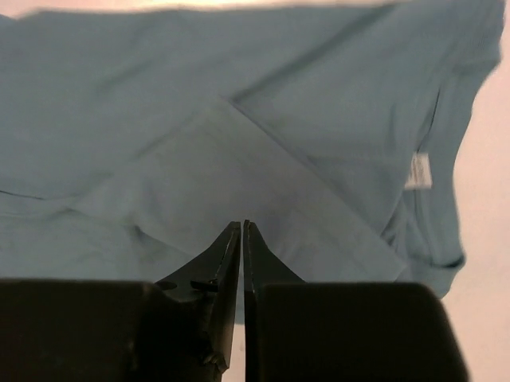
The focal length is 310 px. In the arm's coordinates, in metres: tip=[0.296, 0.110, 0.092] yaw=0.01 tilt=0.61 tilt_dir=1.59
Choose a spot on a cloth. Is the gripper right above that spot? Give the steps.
Cloth: at (156, 127)
Going straight down, the gripper lands at: (247, 188)
Error right in the picture: about -0.064 m
Error up in the picture: about 0.043 m
Picture right, in the arm's axes = (cos(yaw), sin(yaw)) = (cos(0.01), sin(0.01)) = (1.000, 0.010)
Picture up, in the arm's axes = (-sin(yaw), cos(yaw)) = (-0.010, 1.000)
Move = error right * picture right + error up * picture up = -0.064 * (1.000, 0.010) + 0.043 * (-0.010, 1.000) = (-0.064, 0.042) m
Goal = tip + move = (0.296, 0.110) + (-0.064, 0.042) = (0.232, 0.152) m
Length of the move = sqrt((-0.064)^2 + 0.042^2) = 0.077 m
Lined up (within 0.02 m)? 0.077 >= 0.02, so no
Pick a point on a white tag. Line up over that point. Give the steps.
White tag: at (420, 177)
Going straight down, the gripper lands at: (247, 188)
Error right in the picture: about 0.125 m
Error up in the picture: about 0.009 m
Picture right, in the arm's axes = (cos(yaw), sin(yaw)) = (cos(0.01), sin(0.01)) = (1.000, 0.010)
Picture up, in the arm's axes = (-sin(yaw), cos(yaw)) = (-0.010, 1.000)
Move = error right * picture right + error up * picture up = 0.125 * (1.000, 0.010) + 0.009 * (-0.010, 1.000) = (0.125, 0.010) m
Goal = tip + move = (0.296, 0.110) + (0.125, 0.010) = (0.421, 0.120) m
Length of the move = sqrt(0.125^2 + 0.010^2) = 0.125 m
Lined up already (within 0.02 m)? 0.125 >= 0.02, so no
